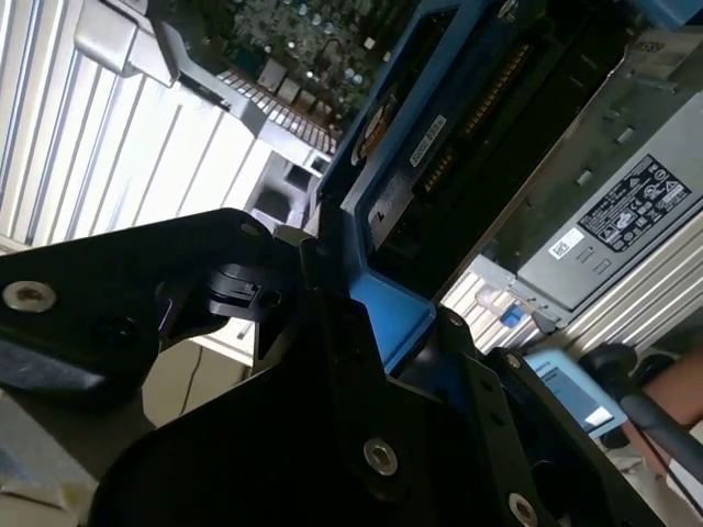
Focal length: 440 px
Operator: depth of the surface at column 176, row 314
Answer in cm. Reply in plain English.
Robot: 9.3 centimeters from the camera.
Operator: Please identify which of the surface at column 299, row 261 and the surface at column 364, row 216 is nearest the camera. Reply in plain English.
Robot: The nearer one is the surface at column 299, row 261.
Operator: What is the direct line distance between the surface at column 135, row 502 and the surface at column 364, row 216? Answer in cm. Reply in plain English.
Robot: It comes to 10.6 centimeters.
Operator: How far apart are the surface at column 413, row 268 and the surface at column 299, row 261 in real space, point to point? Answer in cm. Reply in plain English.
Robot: My estimate is 3.4 centimeters.
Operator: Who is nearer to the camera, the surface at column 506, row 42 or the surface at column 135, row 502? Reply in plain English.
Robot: The surface at column 135, row 502 is nearer the lens.
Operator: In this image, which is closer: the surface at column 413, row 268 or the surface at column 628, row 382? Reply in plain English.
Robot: The surface at column 413, row 268, it seems.
